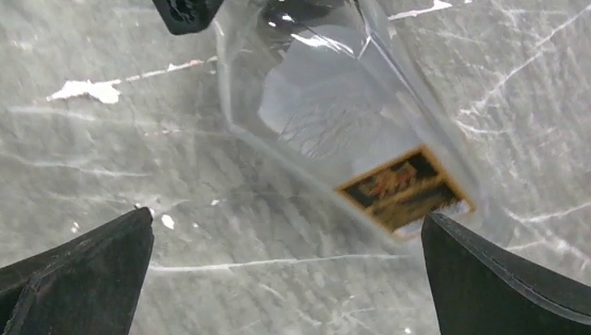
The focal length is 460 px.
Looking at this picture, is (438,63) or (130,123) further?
(438,63)

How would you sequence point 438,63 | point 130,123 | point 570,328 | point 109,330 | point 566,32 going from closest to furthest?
point 570,328 < point 109,330 < point 130,123 < point 438,63 < point 566,32

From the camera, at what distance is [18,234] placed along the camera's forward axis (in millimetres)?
225

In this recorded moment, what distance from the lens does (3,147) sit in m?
0.23

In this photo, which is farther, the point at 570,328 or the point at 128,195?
the point at 128,195

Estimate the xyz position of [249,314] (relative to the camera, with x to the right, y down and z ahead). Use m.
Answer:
(-0.026, 0.083, 0.264)

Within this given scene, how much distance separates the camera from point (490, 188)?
37.3 centimetres

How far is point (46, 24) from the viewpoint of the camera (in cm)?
25.3

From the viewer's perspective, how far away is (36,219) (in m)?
0.23

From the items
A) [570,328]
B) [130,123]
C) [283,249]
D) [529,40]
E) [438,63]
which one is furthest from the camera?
[529,40]

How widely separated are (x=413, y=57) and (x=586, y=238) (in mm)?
230

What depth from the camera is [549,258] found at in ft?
1.26

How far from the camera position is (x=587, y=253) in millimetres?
407

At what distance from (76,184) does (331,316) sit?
165 mm

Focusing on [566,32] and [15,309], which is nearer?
[15,309]

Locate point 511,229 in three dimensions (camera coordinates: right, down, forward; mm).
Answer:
(176, 51, 372)

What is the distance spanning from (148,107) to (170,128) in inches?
0.67

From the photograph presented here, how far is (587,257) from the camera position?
0.41m

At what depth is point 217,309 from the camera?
25.7cm

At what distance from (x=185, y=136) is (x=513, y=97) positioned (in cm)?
30.1

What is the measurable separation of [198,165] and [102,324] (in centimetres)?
16.2

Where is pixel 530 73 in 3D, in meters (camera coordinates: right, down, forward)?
(0.223, -0.090, 0.432)

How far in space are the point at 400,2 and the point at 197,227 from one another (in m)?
0.25
